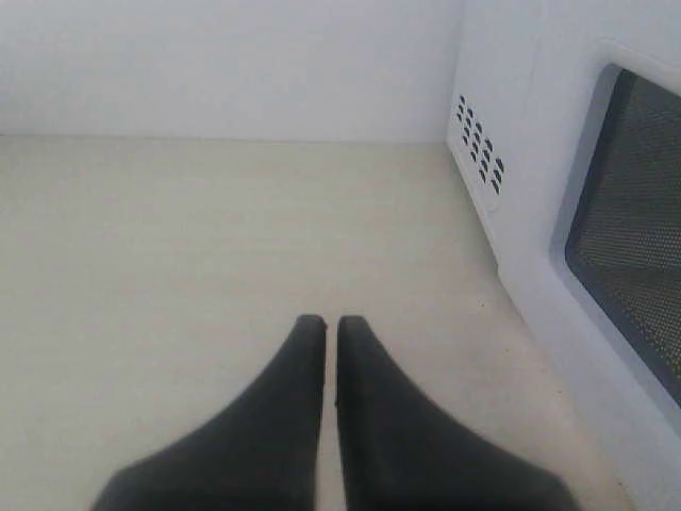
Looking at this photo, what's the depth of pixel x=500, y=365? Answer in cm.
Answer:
34.2 centimetres
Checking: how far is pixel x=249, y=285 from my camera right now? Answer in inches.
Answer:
16.0 inches
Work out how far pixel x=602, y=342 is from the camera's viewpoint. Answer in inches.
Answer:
11.3 inches
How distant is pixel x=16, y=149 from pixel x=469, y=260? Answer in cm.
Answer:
52.3 centimetres
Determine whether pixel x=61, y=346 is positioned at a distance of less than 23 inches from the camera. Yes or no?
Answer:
Yes
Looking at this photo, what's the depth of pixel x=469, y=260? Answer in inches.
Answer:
17.2 inches
